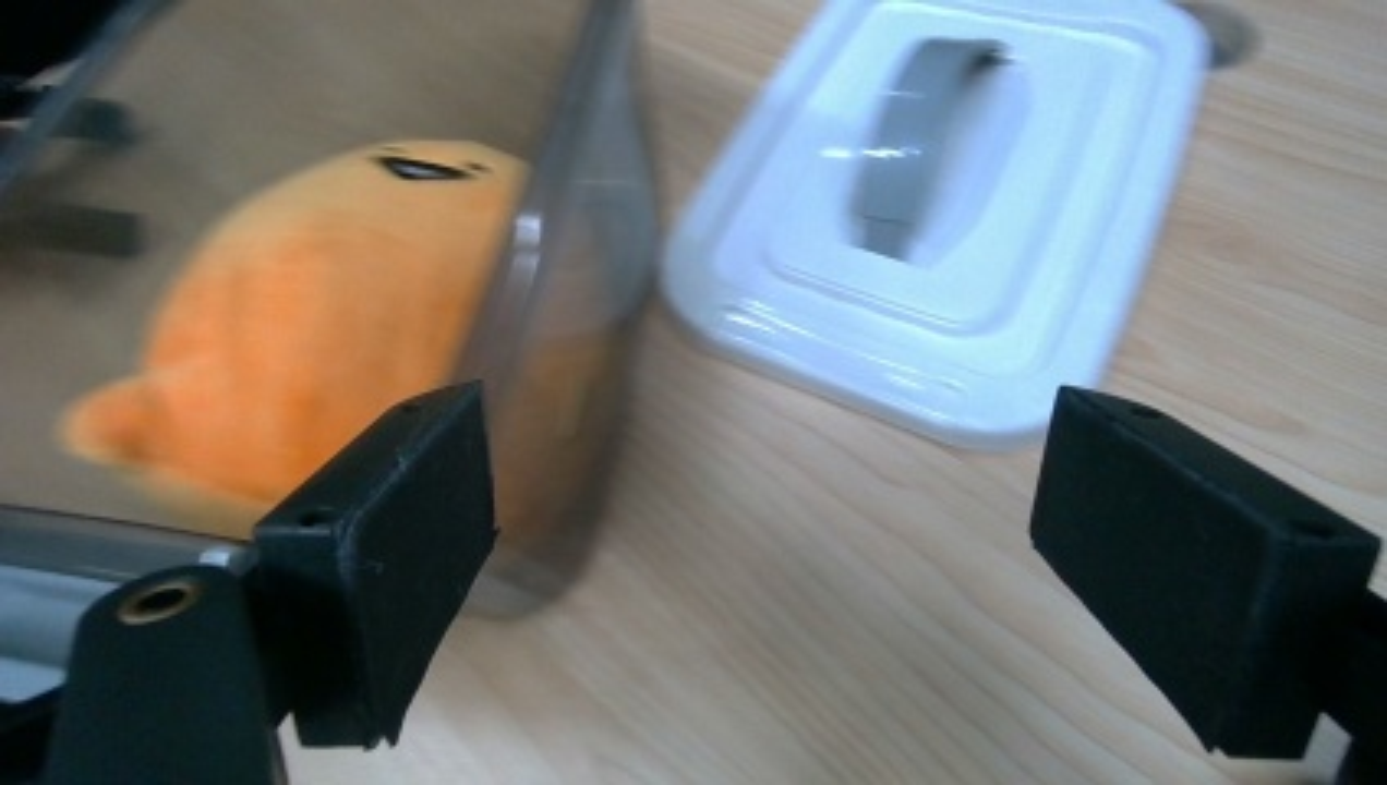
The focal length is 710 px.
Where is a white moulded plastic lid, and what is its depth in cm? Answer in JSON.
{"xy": [937, 335], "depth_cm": 25.7}
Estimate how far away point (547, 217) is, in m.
0.159
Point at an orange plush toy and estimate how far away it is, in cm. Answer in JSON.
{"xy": [328, 289], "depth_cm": 16.8}
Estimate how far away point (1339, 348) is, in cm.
24.0
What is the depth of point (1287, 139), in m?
0.284
